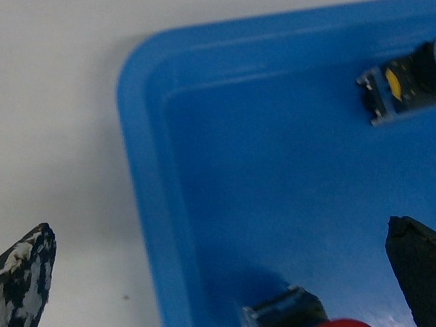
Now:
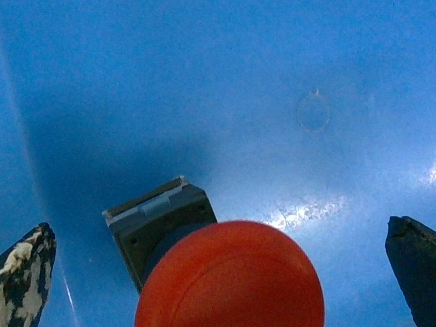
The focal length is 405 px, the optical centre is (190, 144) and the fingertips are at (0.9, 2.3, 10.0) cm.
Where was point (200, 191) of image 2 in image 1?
[314, 297]
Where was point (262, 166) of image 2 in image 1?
[356, 279]
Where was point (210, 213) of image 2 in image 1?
[323, 313]
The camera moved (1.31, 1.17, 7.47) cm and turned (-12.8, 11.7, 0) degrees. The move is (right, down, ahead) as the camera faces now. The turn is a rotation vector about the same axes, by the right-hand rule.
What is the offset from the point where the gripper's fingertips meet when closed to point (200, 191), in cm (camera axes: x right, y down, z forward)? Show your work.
Match in image 1: (314, 297)
Lens distortion: small, but the shift is too small to rely on once the turn is undone
Depth by eye ≈ 11.3 cm
Right of the camera = (x - centre x) · depth / focal length = (200 - 190) · 11.3 / 405 = 0.3 cm
Down from the camera = (y - centre y) · depth / focal length = (191 - 144) · 11.3 / 405 = 1.3 cm
From the fingertips = (right, down, depth) - fingertips = (0.3, 1.3, 11.3) - (0.9, 2.3, 10.0) = (-0.6, -1.0, 1.3) cm
Between the fingers? no
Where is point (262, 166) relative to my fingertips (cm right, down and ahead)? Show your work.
Match in image 1: (356, 279)
Lens distortion: small, but the shift is too small to rely on once the turn is undone
Depth by eye ≈ 15.2 cm
Right of the camera = (x - centre x) · depth / focal length = (262 - 190) · 15.2 / 405 = 2.7 cm
Down from the camera = (y - centre y) · depth / focal length = (166 - 144) · 15.2 / 405 = 0.8 cm
From the fingertips = (right, down, depth) - fingertips = (2.7, 0.8, 15.2) - (0.9, 2.3, 10.0) = (1.8, -1.5, 5.2) cm
Between the fingers? no
